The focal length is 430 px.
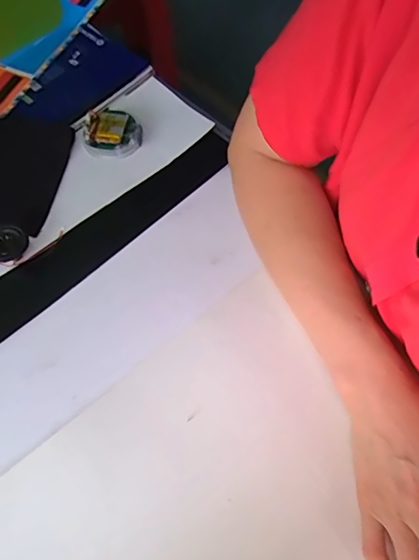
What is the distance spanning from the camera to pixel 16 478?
0.31m

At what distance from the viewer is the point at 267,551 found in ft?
0.96

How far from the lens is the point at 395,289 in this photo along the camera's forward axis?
0.925ft

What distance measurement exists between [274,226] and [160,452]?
0.20 meters

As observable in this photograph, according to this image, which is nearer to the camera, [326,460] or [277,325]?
[326,460]

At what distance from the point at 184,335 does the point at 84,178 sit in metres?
0.19

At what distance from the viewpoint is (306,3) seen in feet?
0.95

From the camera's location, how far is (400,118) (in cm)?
24.2

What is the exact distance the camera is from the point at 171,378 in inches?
13.99

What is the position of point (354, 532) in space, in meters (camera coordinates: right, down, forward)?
(0.104, 0.181, 0.291)

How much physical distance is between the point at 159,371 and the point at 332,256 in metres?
0.17

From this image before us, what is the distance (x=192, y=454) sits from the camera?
33.4cm

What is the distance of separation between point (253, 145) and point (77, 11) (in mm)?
364

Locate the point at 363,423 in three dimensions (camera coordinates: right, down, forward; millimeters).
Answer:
(111, 104, 300)

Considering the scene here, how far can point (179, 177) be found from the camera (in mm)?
467

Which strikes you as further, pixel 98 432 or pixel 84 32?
pixel 84 32

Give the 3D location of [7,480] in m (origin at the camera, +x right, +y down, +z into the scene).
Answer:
(-0.145, 0.145, 0.305)

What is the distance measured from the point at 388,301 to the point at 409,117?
0.383ft

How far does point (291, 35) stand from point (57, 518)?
0.37 metres

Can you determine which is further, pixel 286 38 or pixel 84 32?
pixel 84 32

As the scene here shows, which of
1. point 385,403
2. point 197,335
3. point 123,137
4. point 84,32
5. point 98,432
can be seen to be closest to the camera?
point 385,403

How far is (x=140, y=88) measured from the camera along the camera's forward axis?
50.1 centimetres

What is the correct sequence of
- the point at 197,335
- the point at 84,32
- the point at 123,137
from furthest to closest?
the point at 84,32, the point at 123,137, the point at 197,335
